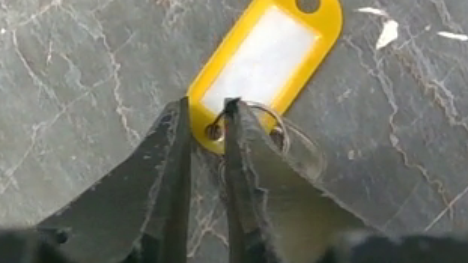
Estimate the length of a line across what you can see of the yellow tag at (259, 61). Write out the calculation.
True span ≈ 2.2 cm
Edges: (225, 36), (299, 90)
Span in the image = √((299 - 225)² + (90 - 36)²) = 92 px
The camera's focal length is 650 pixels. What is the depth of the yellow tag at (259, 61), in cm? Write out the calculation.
Depth = focal length · true span / span in the image = 650 · 2.2 / 92 = 15.5 cm
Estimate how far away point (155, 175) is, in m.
0.10
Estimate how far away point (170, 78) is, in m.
0.16
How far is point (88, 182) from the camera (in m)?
0.15
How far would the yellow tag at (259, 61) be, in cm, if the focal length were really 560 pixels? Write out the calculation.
Depth = focal length · true span / span in the image = 560 · 2.2 / 92 = 13.4 cm
